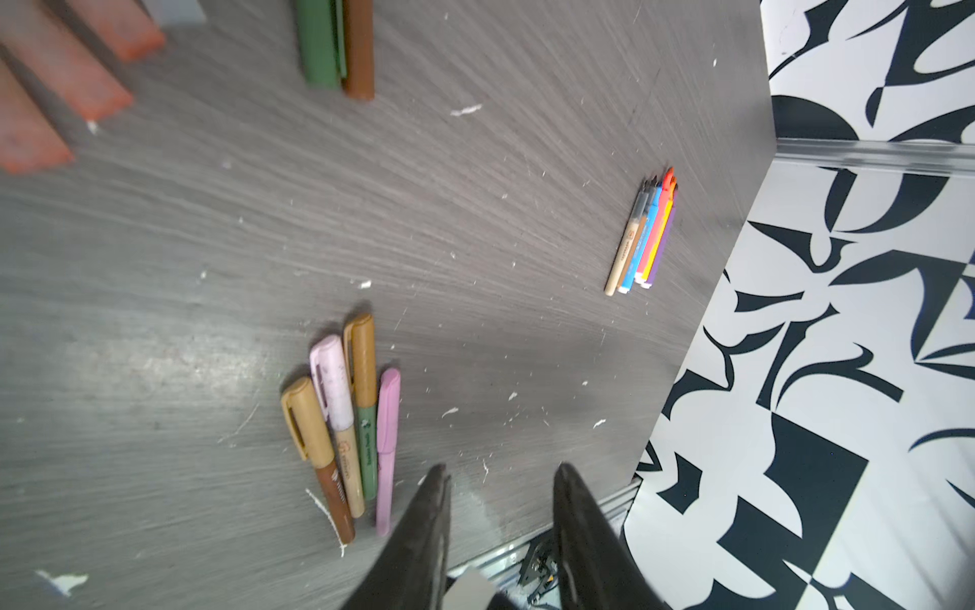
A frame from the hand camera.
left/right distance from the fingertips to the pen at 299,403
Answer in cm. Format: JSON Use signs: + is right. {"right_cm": -10.8}
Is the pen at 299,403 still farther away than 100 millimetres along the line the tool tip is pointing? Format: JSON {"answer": false}
